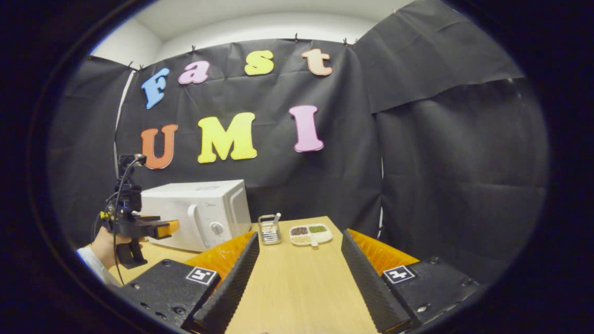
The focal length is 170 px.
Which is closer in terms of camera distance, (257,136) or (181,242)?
(181,242)

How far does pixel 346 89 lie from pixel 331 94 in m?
0.130

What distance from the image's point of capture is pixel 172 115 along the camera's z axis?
2.646ft

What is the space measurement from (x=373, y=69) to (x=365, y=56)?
0.164m

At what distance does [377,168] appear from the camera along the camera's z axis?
3.073 feet

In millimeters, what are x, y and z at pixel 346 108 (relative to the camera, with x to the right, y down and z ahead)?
(306, -404, 947)

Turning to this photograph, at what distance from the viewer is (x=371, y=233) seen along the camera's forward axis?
978 millimetres

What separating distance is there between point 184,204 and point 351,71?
125.6 centimetres

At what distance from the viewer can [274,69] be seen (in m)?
0.923

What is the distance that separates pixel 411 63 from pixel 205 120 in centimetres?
121.3

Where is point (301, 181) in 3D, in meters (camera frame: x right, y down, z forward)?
(0.026, 0.091, 0.920)

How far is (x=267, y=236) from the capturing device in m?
0.589

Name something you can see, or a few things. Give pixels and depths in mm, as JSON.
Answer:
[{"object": "microwave", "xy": [195, 213], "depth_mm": 427}]

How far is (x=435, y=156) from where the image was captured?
1.768ft

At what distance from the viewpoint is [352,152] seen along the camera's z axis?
3.089 ft

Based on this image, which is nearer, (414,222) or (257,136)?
(414,222)

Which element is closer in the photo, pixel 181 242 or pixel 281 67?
pixel 181 242

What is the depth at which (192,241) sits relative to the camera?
44.8 centimetres
